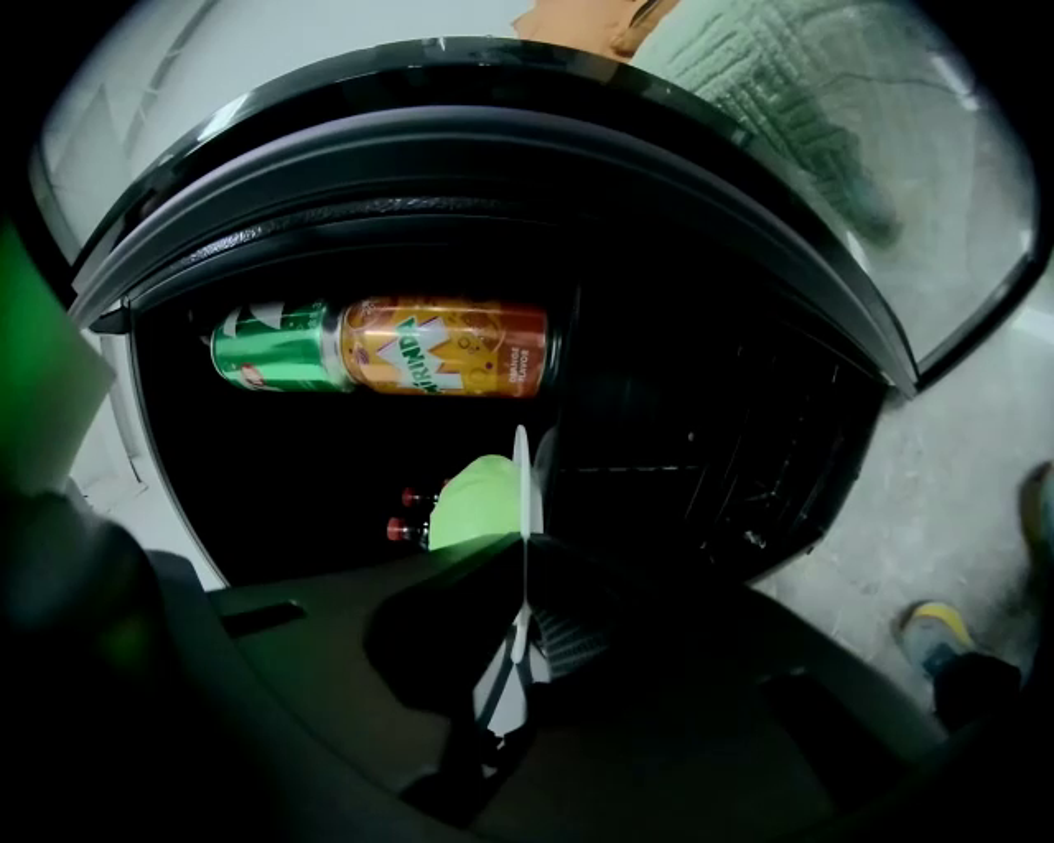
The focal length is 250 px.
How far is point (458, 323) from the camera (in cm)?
10.3
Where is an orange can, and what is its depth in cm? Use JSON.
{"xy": [445, 346], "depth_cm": 10.5}
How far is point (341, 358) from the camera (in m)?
0.10
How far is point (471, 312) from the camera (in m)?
0.10
